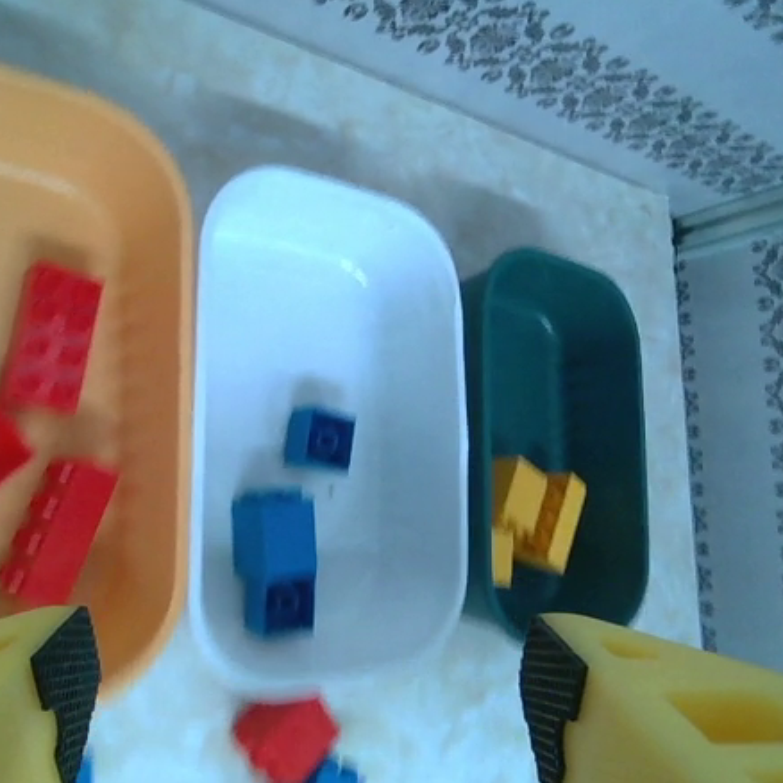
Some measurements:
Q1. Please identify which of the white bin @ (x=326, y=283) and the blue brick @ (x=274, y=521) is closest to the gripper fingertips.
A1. the blue brick

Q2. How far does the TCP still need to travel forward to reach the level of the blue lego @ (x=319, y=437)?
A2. 26.4 centimetres

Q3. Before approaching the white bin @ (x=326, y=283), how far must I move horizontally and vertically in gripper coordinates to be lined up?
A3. right by 1.0 centimetres, down by 5.7 centimetres

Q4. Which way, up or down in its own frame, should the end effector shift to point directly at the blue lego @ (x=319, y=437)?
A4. down

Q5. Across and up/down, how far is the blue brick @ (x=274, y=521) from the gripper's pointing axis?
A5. left by 1.8 centimetres, down by 14.2 centimetres

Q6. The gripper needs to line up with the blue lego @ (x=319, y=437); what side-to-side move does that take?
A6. right by 0.5 centimetres

